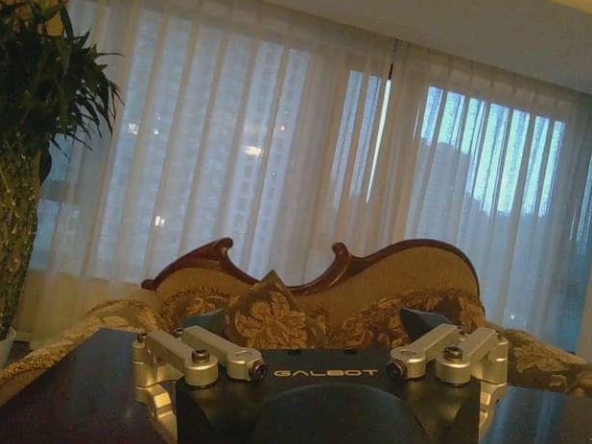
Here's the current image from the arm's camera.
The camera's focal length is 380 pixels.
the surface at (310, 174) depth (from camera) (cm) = 249.9
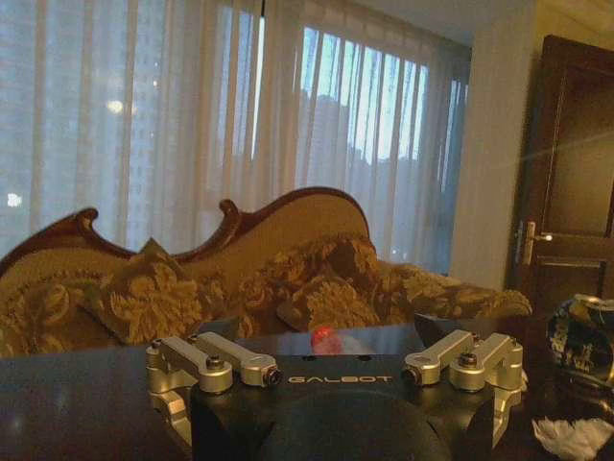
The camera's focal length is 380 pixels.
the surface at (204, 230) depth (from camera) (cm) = 232.1
